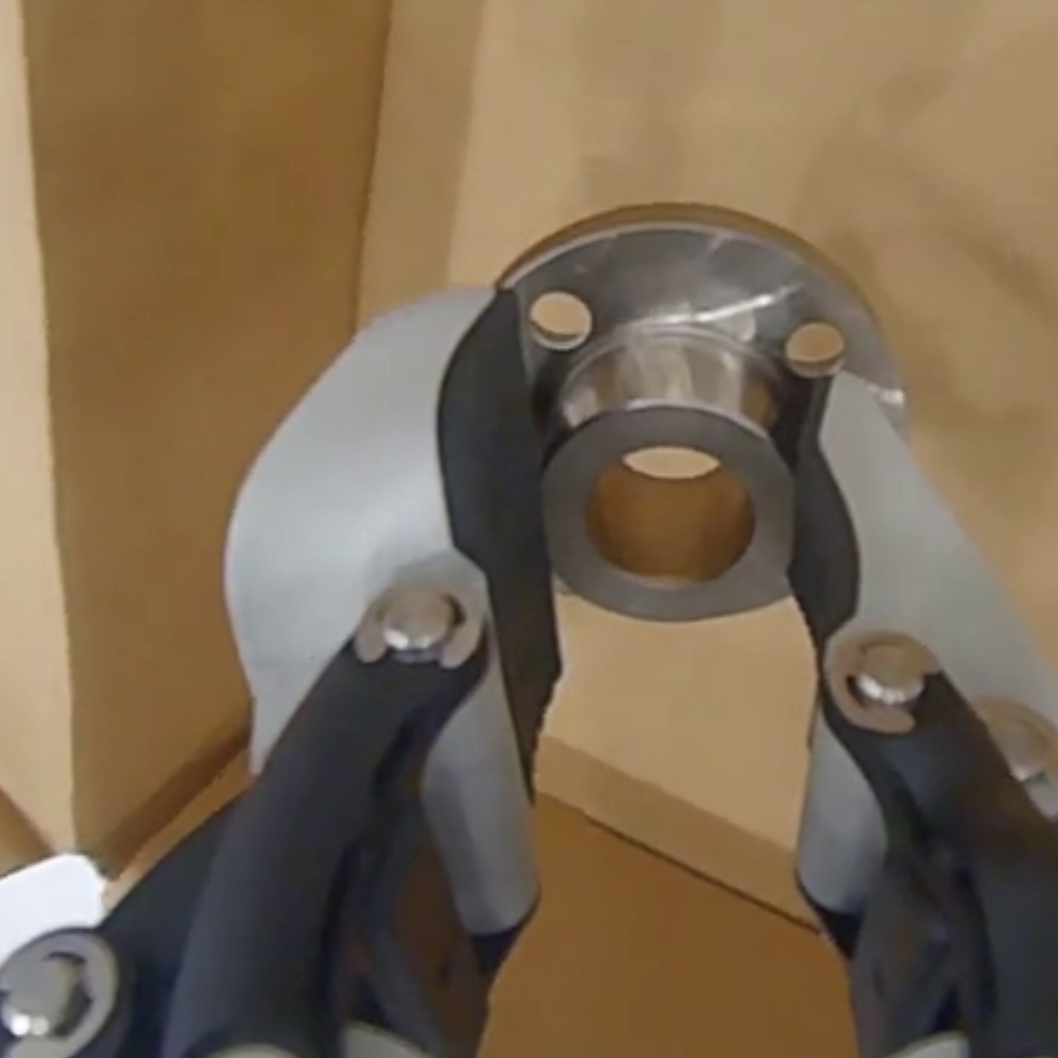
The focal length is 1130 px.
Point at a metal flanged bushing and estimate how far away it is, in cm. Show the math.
Location: (682, 340)
Endpoints: (681, 209), (746, 609)
Size in the image = √((746 - 681)² + (609 - 209)²) = 405 px
Physical size ≈ 4.8 cm
Depth = focal length · physical size / size in the image = 1130 · 4.8 / 405 = 13.4 cm
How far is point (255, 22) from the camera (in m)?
0.16
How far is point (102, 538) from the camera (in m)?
0.17
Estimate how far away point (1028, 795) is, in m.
0.08
